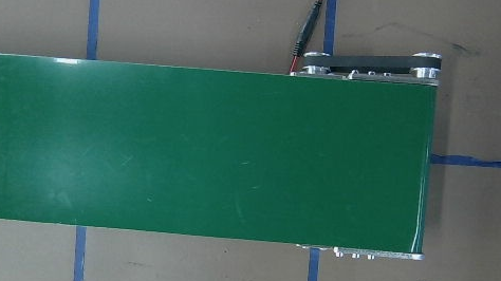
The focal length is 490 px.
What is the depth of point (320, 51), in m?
0.50
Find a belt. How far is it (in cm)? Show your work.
Location: (171, 146)
Edge pixels: (168, 231), (177, 68)
Apparent size = sqrt((177 - 168)^2 + (231 - 68)^2) = 163 px
Actual size ≈ 14.5 cm
Distance = focal length * actual size / apparent size = 490 * 14.5 / 163 = 43.6 cm
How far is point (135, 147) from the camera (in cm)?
43.4
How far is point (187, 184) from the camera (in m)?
0.43
